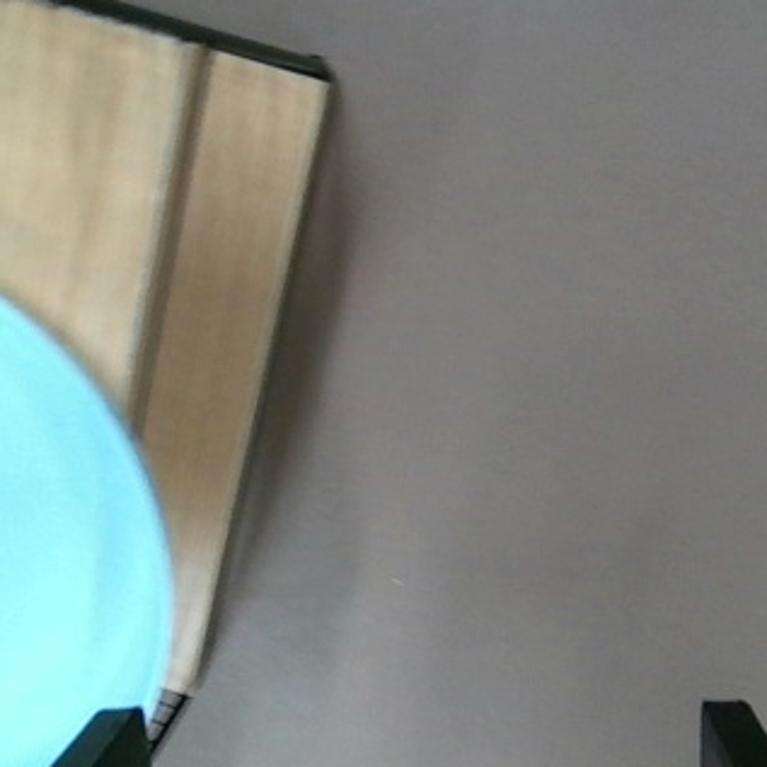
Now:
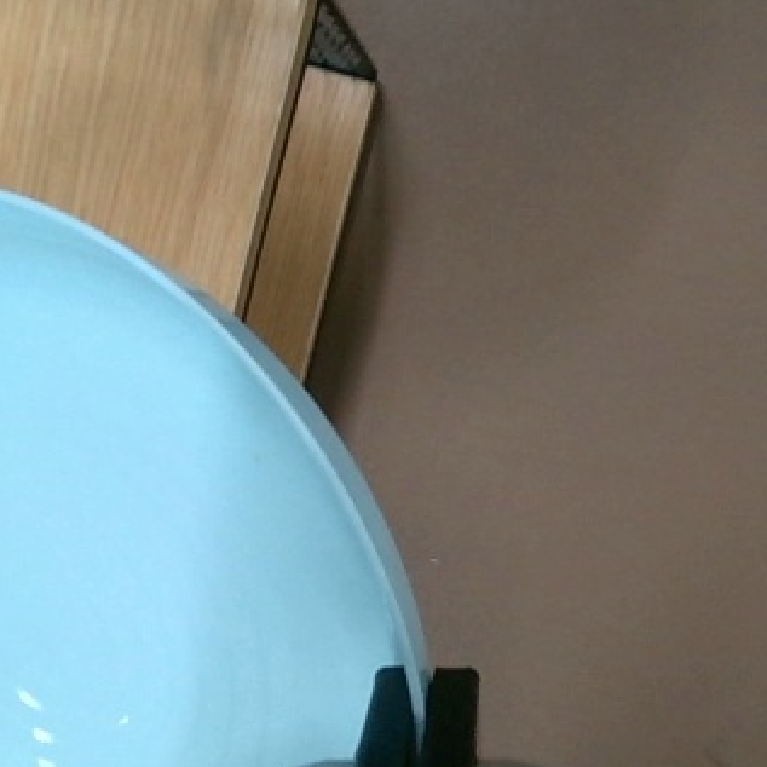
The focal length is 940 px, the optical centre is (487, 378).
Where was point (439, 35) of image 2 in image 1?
[400, 18]
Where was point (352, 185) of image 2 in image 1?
[303, 193]
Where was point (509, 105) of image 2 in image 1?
[480, 100]
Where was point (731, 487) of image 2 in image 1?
[715, 518]
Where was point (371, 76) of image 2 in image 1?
[324, 67]
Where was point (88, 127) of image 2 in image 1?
out of view
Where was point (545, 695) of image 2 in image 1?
[513, 711]
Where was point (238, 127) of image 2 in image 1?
[114, 214]
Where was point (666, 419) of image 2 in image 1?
[647, 447]
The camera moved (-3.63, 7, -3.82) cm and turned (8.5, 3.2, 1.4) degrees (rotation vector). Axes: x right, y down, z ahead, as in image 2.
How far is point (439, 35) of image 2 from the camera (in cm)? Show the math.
Match in image 1: (400, 18)
Lens distortion: small
Corrected for the turn = (400, 18) rotated by (-8.5, -3.2, -1.4) degrees = (345, 171)
Shift in y = 171 − 35 = 136 px
Pixels from centre = 171 − 378 = -207 px
Depth = (focal length × move down − pixels from centre × move ahead) ÷ shift = (940 × 7 − (-207) × (-3.82)) ÷ 136 = (6580 − 790.74) ÷ 136 = 5789.26 ÷ 136 = 42.6 cm
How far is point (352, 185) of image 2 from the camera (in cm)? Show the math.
Match in image 1: (303, 193)
Lens distortion: small
Corrected for the turn = (303, 193) rotated by (-8.5, -3.2, -1.4) degrees = (249, 339)
Shift in y = 339 − 185 = 154 px
Pixels from centre = 339 − 378 = -39 px
Depth = (focal length × move down − pixels from centre × move ahead) ÷ shift = (940 × 7 − (-39) × (-3.82)) ÷ 154 = (6580 − 148.98) ÷ 154 = 6431.02 ÷ 154 = 41.8 cm
